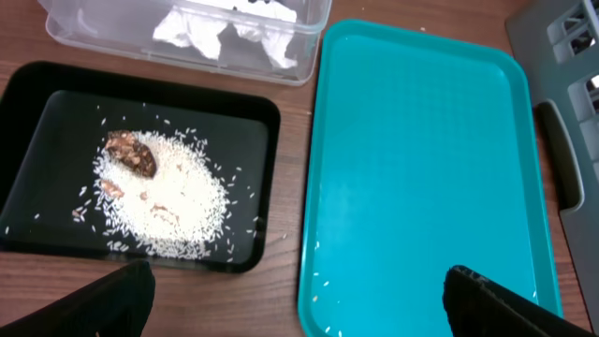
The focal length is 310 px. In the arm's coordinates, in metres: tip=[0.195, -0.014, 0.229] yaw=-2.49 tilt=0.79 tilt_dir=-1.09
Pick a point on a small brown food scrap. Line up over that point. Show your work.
Small brown food scrap: at (127, 150)
Spot straight below the gripper: (260, 270)
Offset right in the picture ≈ -0.142 m
Offset up in the picture ≈ 0.114 m
Picture right, in the arm's axes = (cos(yaw), sin(yaw)) = (cos(-2.49), sin(-2.49)) = (-0.795, -0.606)
Picture up, in the arm's axes = (-sin(yaw), cos(yaw)) = (0.606, -0.795)
Move = offset right · picture right + offset up · picture up = -0.142 · (-0.795, -0.606) + 0.114 · (0.606, -0.795) = (0.182, -0.005) m
Goal = tip + move = (0.195, -0.014) + (0.182, -0.005) = (0.377, -0.019) m
Distance to move = √(0.182² + (-0.005)²) = 0.182 m
Lined up already (within 0.02 m)? 0.182 ≥ 0.02, so no
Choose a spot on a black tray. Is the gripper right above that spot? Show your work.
Black tray: at (52, 132)
Spot straight below the gripper: (260, 270)
Offset right in the picture ≈ -0.229 m
Offset up in the picture ≈ 0.137 m
Picture right, in the arm's axes = (cos(yaw), sin(yaw)) = (cos(-2.49), sin(-2.49)) = (-0.795, -0.606)
Picture up, in the arm's axes = (-sin(yaw), cos(yaw)) = (0.606, -0.795)
Move = offset right · picture right + offset up · picture up = -0.229 · (-0.795, -0.606) + 0.137 · (0.606, -0.795) = (0.265, 0.030) m
Goal = tip + move = (0.195, -0.014) + (0.265, 0.030) = (0.460, 0.016) m
Distance to move = √(0.265² + 0.030²) = 0.267 m
Lined up (within 0.02 m)? 0.267 ≥ 0.02, so no
